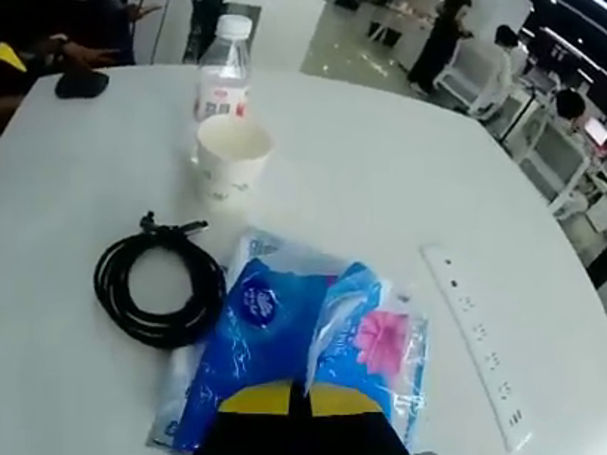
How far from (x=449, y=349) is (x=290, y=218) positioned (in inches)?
9.04

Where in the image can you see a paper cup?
[231,157]

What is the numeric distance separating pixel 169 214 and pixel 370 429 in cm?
28.3

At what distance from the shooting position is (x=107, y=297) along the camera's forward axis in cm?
21.0

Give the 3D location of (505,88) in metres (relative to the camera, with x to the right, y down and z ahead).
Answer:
(1.836, -1.301, 2.220)

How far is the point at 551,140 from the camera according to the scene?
153.0 centimetres

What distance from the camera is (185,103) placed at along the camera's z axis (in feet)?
1.415

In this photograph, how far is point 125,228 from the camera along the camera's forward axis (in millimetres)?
272

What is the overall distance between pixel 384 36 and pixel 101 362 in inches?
210.15

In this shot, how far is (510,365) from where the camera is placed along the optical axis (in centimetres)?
30.6

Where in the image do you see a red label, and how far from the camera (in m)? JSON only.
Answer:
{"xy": [219, 101], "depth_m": 0.285}

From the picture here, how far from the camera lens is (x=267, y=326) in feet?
0.405

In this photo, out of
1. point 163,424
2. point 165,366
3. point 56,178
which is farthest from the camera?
point 56,178

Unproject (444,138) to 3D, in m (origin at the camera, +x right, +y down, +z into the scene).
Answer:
(0.325, -0.209, 0.652)

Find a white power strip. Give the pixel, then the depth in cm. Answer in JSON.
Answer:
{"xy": [483, 341], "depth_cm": 31.7}

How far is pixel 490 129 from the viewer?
284.2 cm

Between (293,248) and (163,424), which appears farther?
(293,248)

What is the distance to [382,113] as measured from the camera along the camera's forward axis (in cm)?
61.3

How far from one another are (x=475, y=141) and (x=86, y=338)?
0.894 metres

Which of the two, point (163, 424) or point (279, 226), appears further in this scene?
point (279, 226)

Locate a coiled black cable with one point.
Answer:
(159, 285)
